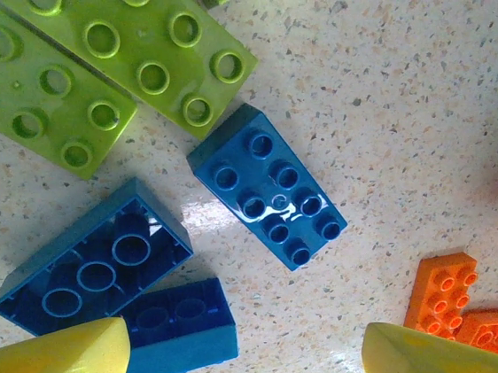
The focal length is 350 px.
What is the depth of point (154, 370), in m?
0.135
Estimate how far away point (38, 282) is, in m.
0.121
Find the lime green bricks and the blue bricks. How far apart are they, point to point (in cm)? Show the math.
Lime green bricks: at (79, 96), depth ~ 10.5 cm
Blue bricks: at (268, 198), depth ~ 12.9 cm
Offset across the image ~ 6.8 cm
Depth offset = 12.9 - 10.5 = 2.4 cm
Total distance = sqrt(offset across the image**2 + depth offset**2) = sqrt(6.8**2 + 2.4**2) = 7.2 cm
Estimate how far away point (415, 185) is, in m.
0.171
